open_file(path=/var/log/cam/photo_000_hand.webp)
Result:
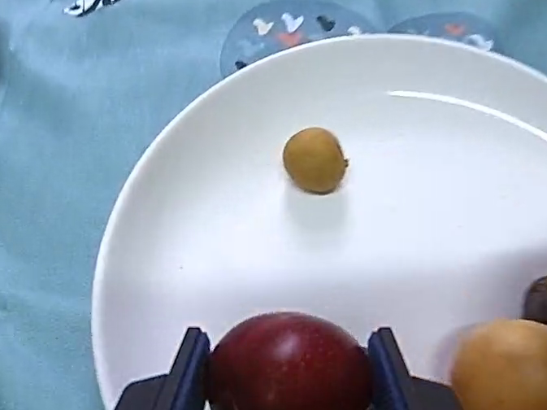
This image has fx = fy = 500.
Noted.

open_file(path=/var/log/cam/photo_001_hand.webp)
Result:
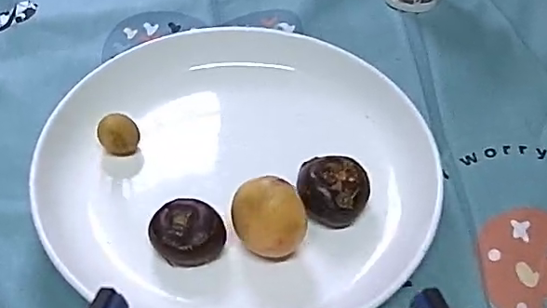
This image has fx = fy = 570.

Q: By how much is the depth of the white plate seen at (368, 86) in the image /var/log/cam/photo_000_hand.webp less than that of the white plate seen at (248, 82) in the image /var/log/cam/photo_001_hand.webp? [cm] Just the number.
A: 18.7
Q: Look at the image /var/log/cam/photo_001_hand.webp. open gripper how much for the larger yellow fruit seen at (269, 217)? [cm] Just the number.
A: 4.2
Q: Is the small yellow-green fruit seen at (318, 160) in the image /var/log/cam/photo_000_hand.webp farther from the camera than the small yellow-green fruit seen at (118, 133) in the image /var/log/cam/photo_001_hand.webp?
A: no
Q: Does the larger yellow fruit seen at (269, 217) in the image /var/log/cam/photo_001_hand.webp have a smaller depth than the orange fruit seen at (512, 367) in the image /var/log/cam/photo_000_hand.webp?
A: no
